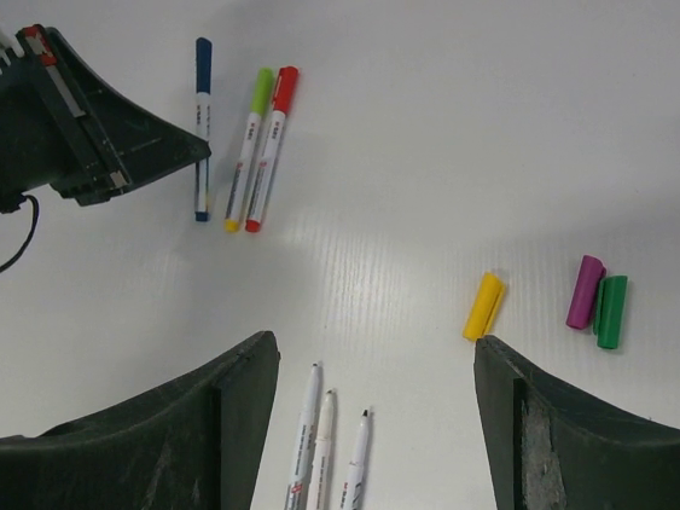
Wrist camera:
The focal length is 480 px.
(1) If this photo were rotated 90 degrees counterclockwise, would the yellow cap at (484, 306) be below or above the green cap at (611, 312)?
Solution: Below
(2) In this frame rotated by 180 degrees, is the yellow cap at (484, 306) to the right or left of the green cap at (611, 312)?
Solution: Right
(3) Of two statements, 'the purple cap at (586, 291) is left of the centre' and 'the purple cap at (586, 291) is right of the centre', which is true, the first or the second?
Solution: The second
